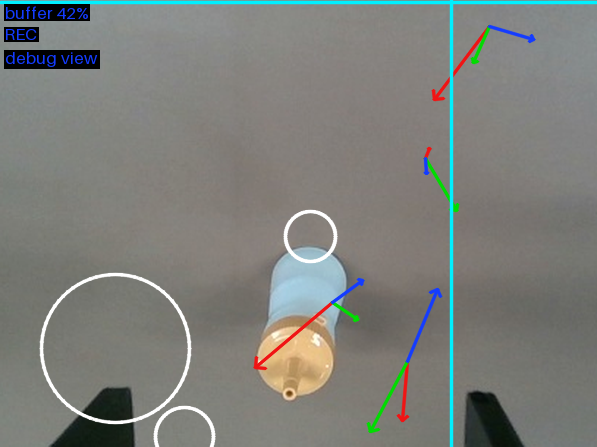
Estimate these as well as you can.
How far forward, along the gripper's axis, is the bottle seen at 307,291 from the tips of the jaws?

Around 290 mm to go.

